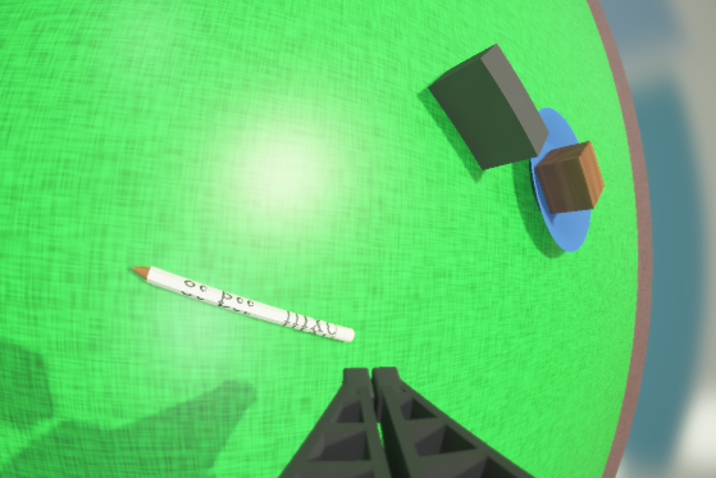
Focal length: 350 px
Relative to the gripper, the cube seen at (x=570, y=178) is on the right.
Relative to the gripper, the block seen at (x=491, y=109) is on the right.
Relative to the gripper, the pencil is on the left.
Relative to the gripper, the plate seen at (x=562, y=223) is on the right.
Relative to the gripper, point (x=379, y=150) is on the right.
